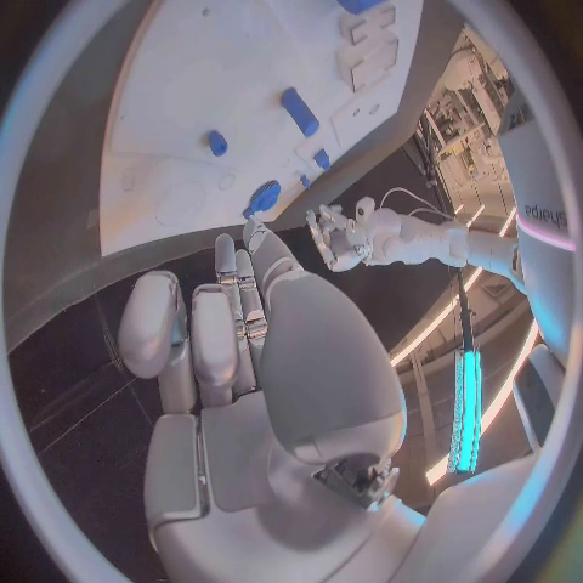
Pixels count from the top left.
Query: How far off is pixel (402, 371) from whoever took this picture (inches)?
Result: 93 inches
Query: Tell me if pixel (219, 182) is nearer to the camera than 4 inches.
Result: no
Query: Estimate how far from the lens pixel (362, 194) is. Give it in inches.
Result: 26 inches
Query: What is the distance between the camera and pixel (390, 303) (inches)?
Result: 38 inches
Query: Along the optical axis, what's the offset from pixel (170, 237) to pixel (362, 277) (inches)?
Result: 30 inches
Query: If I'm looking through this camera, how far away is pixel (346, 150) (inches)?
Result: 12 inches
